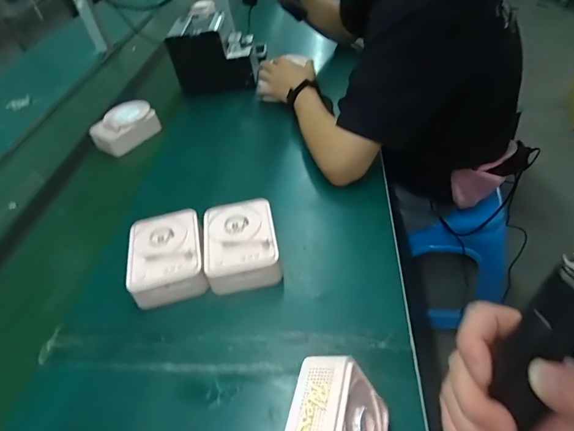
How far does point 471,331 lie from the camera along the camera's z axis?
23.8 cm

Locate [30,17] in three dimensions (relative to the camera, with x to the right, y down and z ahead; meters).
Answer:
(-1.305, -1.009, 1.997)

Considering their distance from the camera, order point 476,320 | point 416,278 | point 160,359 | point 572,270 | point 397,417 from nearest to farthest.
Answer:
point 572,270 < point 476,320 < point 397,417 < point 160,359 < point 416,278

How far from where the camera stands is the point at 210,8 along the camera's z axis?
1.377 metres

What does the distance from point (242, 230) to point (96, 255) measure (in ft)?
1.507

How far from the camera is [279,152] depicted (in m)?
0.787

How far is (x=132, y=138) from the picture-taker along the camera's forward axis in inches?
31.96

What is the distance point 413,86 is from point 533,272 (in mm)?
1011

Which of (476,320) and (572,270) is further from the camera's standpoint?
(476,320)

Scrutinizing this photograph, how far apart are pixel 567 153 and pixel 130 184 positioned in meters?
1.735

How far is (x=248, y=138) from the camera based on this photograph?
0.818m

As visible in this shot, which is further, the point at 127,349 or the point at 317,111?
the point at 317,111

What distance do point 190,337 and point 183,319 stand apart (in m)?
0.030

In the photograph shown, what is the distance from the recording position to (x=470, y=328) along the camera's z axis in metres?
0.239

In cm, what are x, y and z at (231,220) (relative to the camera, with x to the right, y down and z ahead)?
(-7.9, 0.7, 55.1)

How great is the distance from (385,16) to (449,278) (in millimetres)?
768

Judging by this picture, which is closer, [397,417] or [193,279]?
[397,417]

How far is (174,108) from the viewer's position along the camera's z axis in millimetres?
886

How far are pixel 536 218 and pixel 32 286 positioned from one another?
1641mm

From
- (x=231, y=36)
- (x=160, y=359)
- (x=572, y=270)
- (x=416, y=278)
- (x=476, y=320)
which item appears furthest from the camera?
(x=416, y=278)

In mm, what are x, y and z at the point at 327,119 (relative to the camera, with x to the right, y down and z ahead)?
(66, -158, 641)

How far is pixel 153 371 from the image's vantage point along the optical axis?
44.6 cm

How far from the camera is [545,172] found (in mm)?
1605
